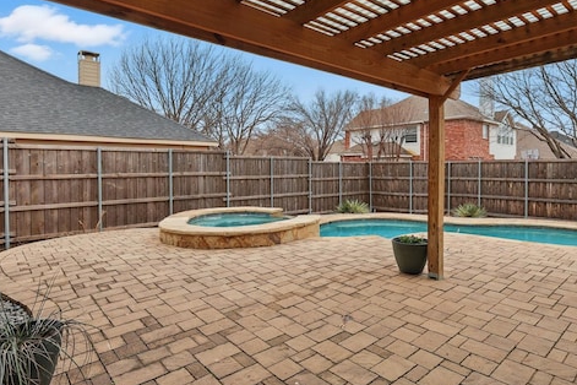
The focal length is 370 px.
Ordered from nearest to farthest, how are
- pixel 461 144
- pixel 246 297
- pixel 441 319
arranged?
pixel 441 319 < pixel 246 297 < pixel 461 144

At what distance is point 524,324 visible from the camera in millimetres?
2974

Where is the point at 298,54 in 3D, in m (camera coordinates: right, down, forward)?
(0.09, -1.13, 2.95)

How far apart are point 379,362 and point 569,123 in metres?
14.6

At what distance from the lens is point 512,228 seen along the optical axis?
8.73m

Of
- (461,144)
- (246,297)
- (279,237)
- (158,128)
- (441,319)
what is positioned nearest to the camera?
(441,319)

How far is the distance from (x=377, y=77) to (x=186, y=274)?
323cm

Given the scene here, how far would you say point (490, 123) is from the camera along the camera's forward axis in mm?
18963

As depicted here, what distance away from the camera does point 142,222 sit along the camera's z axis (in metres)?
8.71

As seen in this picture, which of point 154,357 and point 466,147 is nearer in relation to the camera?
point 154,357

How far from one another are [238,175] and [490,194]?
24.0 ft

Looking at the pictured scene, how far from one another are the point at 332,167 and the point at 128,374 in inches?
402

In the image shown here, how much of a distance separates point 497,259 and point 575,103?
1099cm

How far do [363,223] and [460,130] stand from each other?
10.8 metres

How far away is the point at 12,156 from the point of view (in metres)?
7.08

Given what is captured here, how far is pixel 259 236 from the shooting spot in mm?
6200

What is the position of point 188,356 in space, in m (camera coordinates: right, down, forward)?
(-0.69, 1.14, 2.72)

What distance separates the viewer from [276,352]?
271 cm

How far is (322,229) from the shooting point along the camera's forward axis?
9.51m

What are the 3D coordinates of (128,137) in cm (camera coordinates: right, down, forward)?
(-434, -152, 1048)

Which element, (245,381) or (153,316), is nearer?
(245,381)

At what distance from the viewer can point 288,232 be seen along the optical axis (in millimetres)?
6479

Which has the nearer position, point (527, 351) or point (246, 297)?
point (527, 351)
